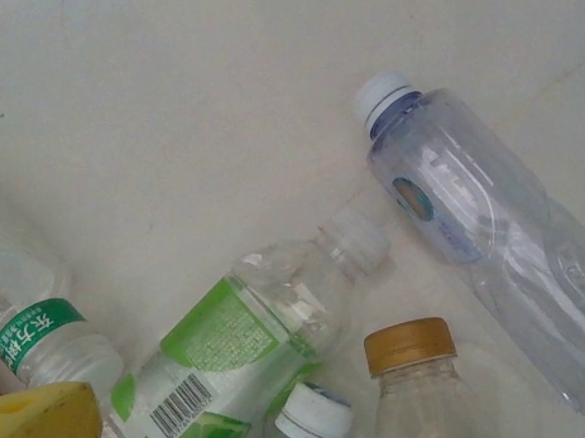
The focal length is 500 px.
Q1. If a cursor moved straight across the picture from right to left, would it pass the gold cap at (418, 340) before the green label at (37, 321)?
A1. yes

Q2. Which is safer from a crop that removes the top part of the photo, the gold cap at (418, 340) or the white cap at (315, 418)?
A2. the white cap

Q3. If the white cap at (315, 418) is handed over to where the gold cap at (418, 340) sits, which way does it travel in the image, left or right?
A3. right

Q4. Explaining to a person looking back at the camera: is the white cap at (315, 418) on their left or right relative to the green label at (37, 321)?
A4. left

